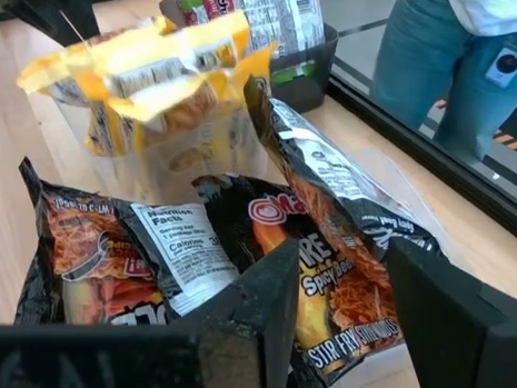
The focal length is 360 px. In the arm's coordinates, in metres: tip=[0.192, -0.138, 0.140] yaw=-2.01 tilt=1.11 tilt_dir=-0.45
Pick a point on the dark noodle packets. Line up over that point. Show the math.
Dark noodle packets: pixel (322, 265)
Going straight down, the gripper lands at: (324, 343)
Gap right in the picture ≈ 0.001 m
Gap up in the picture ≈ 0.043 m
Picture right, in the arm's axes = (cos(yaw), sin(yaw)) = (cos(-2.01), sin(-2.01)) = (-0.425, -0.905)
Picture up, in the arm's axes = (-sin(yaw), cos(yaw)) = (0.905, -0.425)
Move = gap right × picture right + gap up × picture up = 0.001 × (-0.425, -0.905) + 0.043 × (0.905, -0.425) = (0.038, -0.019) m
Goal = tip + move = (0.192, -0.138) + (0.038, -0.019) = (0.230, -0.157) m
Distance to move = √(0.038² + (-0.019)²) = 0.042 m
Lined up to begin with (within 0.02 m)? 0.042 ≥ 0.02, so no
